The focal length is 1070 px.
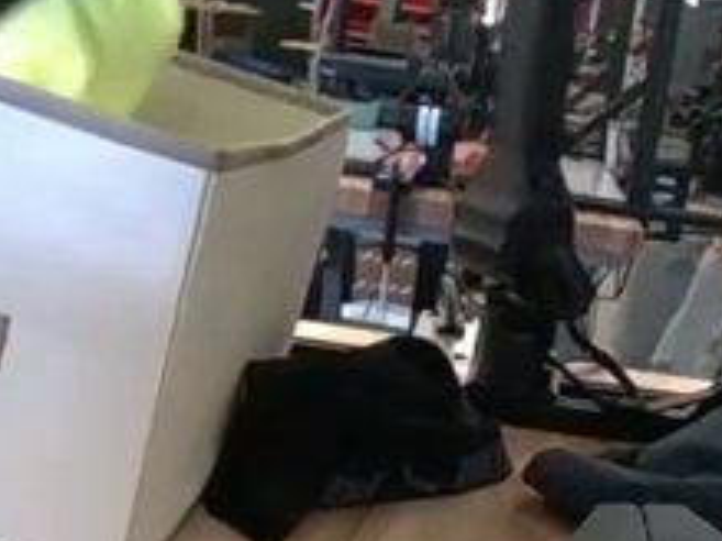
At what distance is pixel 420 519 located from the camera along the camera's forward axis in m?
0.598

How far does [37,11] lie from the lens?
0.518 metres

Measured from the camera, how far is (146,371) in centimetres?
47.5

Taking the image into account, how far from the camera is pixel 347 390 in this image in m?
0.637

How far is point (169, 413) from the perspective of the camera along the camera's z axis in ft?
1.621

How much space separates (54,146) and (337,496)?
9.89 inches

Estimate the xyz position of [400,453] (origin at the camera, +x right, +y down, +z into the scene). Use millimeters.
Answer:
(25, 107, 626)

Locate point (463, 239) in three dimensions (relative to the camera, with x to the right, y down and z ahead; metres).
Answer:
(0.072, -0.021, 0.731)

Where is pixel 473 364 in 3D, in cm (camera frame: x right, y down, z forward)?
(8.5, 7.0, 79.2)

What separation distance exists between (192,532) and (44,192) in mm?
197

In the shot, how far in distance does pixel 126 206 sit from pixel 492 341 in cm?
36.1

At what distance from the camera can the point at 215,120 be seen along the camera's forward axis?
2.431 ft

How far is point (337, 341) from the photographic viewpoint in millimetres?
860

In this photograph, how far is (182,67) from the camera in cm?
74.9

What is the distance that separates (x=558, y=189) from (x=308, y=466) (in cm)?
25.5

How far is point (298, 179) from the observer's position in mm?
600
